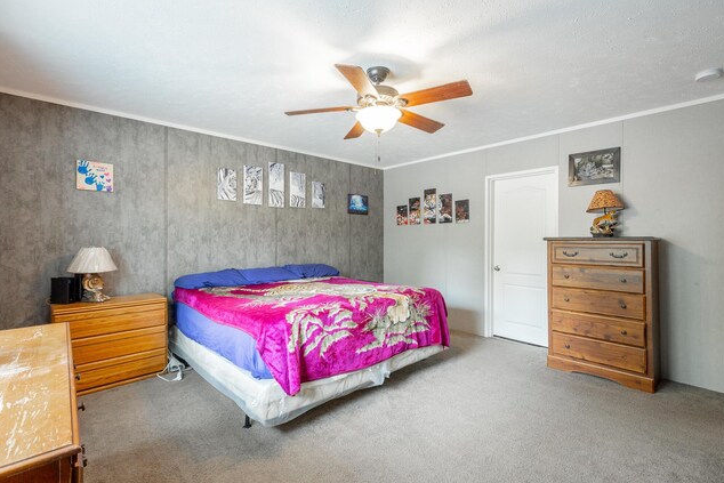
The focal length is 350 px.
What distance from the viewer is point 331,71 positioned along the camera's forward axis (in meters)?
2.43

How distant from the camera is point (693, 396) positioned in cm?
274

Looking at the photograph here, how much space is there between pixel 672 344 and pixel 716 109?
2.01 metres

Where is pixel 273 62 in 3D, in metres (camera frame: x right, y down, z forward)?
(-0.59, -1.19, 2.31)

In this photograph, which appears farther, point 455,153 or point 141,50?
point 455,153

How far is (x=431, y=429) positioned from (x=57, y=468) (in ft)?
6.60

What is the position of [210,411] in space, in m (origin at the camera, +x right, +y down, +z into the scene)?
(-1.08, 1.22, 2.49)

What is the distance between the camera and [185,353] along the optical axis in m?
3.17

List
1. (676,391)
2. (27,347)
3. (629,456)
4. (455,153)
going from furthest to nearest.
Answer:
(455,153), (676,391), (629,456), (27,347)

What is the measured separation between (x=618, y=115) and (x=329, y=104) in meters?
2.73

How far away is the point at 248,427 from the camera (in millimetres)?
2279

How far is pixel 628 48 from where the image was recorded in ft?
7.03

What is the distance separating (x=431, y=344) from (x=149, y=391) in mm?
2420

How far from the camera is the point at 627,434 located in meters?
2.19

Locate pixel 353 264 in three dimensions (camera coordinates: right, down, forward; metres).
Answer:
(-0.13, 0.35, 5.24)

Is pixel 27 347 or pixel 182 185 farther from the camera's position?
pixel 182 185

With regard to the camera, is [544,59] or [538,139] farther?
[538,139]

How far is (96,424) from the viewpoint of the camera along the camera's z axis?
90.7 inches

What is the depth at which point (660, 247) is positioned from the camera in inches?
123

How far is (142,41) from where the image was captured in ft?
6.79

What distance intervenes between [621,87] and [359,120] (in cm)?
207

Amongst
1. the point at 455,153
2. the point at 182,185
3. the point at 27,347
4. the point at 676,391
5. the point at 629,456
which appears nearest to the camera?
the point at 27,347

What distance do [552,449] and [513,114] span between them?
2744 mm
